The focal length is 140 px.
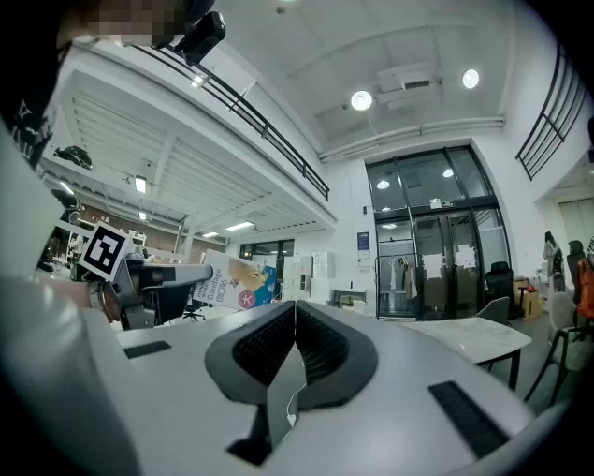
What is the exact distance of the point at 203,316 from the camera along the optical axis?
8.980ft

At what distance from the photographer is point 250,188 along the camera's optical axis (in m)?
2.61

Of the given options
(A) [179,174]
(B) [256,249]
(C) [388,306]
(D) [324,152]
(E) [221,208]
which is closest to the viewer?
(A) [179,174]

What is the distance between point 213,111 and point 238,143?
0.48 meters

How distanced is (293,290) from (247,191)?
258.5cm

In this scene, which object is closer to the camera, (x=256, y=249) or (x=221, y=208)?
(x=221, y=208)

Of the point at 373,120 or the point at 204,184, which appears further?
the point at 373,120

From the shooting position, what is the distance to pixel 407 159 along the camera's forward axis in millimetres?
3137

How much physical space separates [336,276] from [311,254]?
0.95m

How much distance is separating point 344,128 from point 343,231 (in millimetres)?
3401

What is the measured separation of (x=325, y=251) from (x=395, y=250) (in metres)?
1.67

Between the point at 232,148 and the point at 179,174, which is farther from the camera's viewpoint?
the point at 179,174

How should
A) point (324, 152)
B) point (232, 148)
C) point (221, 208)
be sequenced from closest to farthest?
point (232, 148)
point (221, 208)
point (324, 152)

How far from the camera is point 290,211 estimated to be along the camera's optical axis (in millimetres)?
3433

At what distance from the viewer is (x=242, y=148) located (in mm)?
1541

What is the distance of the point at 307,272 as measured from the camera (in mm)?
3433

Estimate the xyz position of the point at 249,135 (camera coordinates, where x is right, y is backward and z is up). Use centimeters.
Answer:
(-61.3, -151.9, 131.1)

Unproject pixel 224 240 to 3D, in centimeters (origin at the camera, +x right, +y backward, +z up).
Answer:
(-341.6, -619.8, -12.0)

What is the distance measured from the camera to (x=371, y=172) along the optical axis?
12.129 feet

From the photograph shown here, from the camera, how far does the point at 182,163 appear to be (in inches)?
73.92

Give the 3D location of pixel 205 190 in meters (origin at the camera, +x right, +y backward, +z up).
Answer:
(-1.992, -2.666, 1.018)

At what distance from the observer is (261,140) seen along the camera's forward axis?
169.6cm

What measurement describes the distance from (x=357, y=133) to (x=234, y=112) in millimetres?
3867
